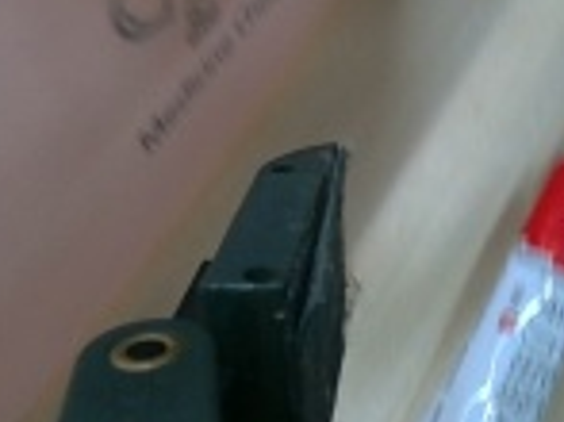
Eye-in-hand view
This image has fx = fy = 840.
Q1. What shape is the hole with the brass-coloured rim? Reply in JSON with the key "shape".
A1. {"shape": "round"}

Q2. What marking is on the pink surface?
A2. Dark printed lettering

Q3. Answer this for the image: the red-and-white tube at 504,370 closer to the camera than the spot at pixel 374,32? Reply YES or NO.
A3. YES

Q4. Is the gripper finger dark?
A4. Yes, the gripper finger is dark.

